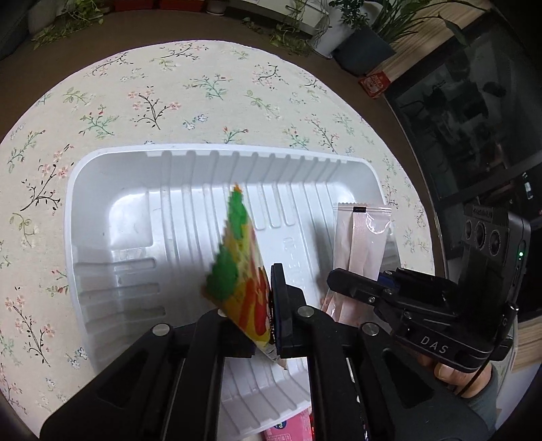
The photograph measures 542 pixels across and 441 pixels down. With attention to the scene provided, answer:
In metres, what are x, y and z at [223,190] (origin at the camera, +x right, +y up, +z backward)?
(-0.031, 0.020, -0.155)

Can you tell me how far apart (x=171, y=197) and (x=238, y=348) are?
0.108 meters

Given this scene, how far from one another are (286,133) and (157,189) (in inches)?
5.62

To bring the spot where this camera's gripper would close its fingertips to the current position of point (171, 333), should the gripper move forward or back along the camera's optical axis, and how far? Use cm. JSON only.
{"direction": "back", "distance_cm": 6.7}

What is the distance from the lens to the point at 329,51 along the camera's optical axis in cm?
147.0

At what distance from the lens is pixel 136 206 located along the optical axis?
0.122m

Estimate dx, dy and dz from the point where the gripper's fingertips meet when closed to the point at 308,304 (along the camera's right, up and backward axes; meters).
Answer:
(0.037, -0.037, -0.031)

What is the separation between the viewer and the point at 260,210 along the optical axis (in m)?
0.166

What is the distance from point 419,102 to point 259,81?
2.671 m

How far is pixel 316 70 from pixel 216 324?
1838 millimetres

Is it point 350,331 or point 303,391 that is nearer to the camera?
point 350,331

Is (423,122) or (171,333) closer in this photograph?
(171,333)

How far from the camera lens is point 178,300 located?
11.9cm

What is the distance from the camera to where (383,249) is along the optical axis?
14.9cm

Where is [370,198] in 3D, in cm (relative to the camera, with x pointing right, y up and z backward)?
(12.0, 2.1, -21.6)

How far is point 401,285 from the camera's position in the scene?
15.9 centimetres

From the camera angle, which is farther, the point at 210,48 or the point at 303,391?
the point at 210,48

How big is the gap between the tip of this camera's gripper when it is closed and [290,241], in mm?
47

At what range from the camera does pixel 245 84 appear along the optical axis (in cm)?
20.8

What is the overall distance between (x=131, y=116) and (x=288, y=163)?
0.144 m

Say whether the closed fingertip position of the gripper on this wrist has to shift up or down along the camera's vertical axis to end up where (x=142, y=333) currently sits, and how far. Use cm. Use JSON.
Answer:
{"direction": "down", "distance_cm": 3.9}

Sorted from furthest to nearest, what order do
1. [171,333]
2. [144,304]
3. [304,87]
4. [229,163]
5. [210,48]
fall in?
[304,87]
[210,48]
[229,163]
[144,304]
[171,333]

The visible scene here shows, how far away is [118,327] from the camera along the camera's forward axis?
0.300 ft

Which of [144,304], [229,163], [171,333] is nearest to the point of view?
[171,333]

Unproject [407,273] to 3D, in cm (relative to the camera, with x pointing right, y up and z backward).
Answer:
(13.6, -5.4, -16.0)

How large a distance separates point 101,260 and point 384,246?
204 mm

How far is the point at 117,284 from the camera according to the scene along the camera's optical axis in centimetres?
10.3
